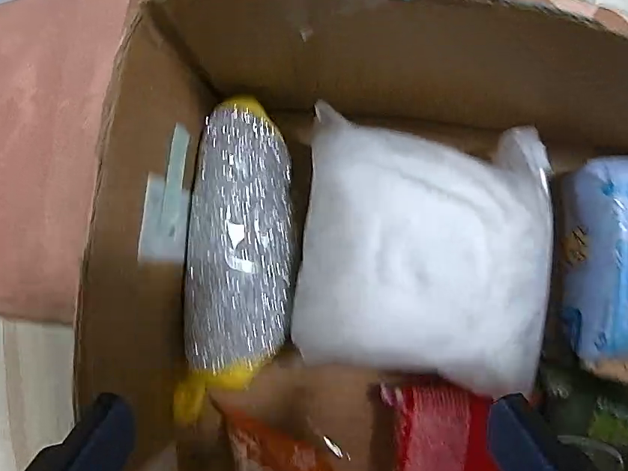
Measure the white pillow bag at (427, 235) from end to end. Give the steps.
Actual size ≈ 8.8 cm
Endpoints: (411, 372), (439, 142)
Size in pixels = √((439 − 411)² + (372 − 142)²) = 232 px
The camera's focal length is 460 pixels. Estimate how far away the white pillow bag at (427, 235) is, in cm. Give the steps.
Distance = focal length × actual size / size in pixels = 460 × 8.8 / 232 = 17.4 cm
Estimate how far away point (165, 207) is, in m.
0.170
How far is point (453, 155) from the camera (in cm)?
16.9
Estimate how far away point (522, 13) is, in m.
0.112
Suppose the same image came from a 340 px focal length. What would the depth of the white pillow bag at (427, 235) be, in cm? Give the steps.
Distance = focal length × actual size / size in pixels = 340 × 8.8 / 232 = 12.9 cm
